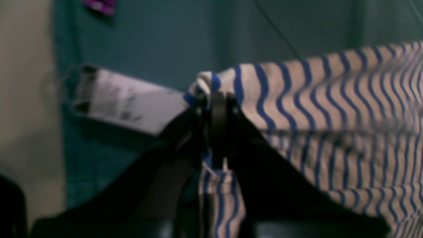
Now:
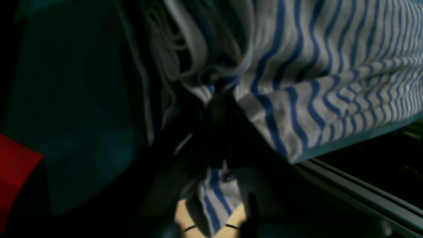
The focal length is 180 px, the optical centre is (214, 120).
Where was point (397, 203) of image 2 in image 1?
out of view
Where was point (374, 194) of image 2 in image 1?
out of view
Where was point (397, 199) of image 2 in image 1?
out of view
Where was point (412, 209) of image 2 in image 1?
out of view
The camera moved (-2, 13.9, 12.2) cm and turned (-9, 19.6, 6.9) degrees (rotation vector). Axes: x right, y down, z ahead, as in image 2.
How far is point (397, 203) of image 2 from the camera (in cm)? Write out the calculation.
In image 1: out of view, so can't triangulate
Estimated depth ~ 23.8 cm
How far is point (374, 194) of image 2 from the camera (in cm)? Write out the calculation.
In image 1: out of view, so can't triangulate
Estimated depth ~ 25.6 cm
